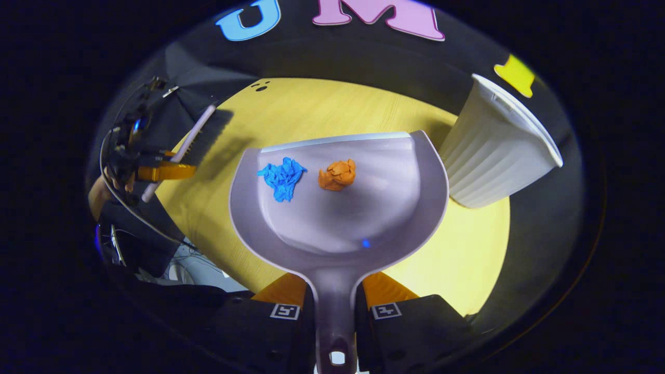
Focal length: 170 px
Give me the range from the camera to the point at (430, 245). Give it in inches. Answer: 6.4 in.
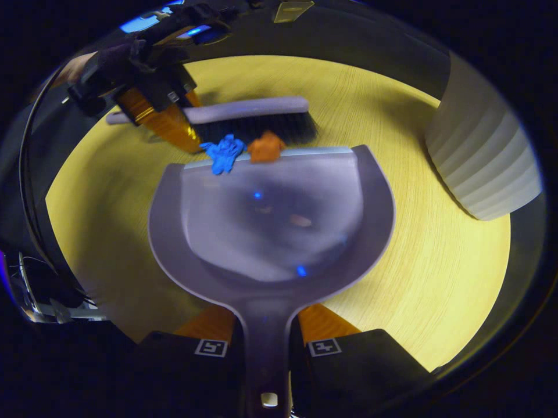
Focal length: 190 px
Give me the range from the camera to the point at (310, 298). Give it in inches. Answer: 4.1 in.
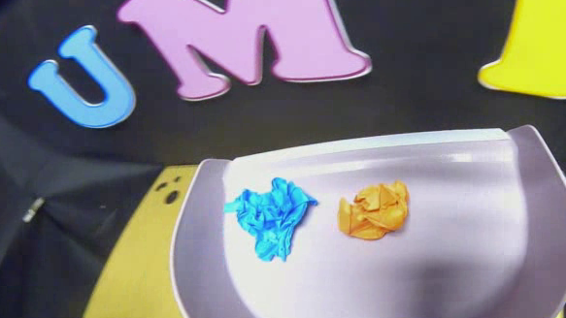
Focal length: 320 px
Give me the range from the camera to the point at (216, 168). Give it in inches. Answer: 7.7 in.
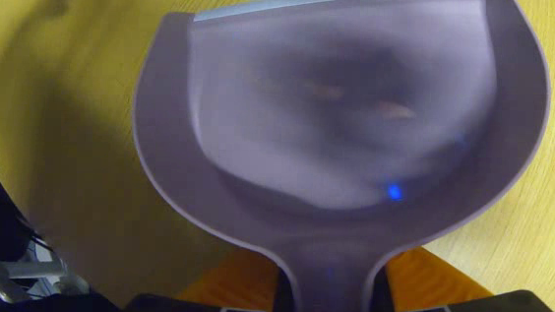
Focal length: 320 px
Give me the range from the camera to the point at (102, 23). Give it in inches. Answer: 9.2 in.
